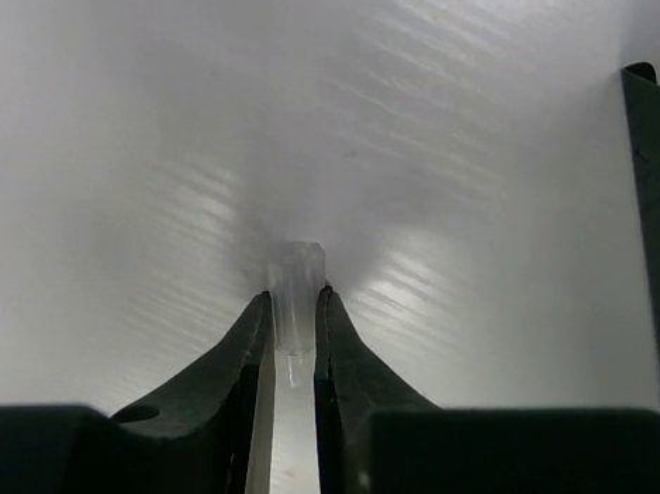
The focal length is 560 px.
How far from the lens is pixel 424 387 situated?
0.17m

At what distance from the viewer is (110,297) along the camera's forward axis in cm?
15.4

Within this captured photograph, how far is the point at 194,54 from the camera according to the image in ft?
0.39

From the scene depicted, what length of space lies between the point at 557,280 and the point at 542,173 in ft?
0.10

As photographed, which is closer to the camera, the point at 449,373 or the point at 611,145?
the point at 611,145

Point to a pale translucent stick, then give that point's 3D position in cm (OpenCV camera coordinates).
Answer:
(293,277), at (-1.0, 0.8, 14.6)

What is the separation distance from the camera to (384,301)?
15.1 cm

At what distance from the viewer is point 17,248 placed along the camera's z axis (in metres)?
0.15

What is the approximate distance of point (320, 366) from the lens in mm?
95

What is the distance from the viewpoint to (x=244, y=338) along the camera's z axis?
0.11 metres

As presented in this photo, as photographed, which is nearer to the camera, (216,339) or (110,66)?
(110,66)

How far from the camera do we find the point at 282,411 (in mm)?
174

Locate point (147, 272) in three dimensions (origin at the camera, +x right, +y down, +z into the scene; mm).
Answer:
(-49, 7, 149)

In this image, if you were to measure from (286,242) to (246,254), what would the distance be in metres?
0.01

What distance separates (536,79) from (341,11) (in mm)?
45

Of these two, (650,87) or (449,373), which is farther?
(449,373)

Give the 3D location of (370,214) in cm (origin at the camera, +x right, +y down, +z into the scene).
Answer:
(1.0, -0.8, 13.8)

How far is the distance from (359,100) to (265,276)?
5.3 centimetres
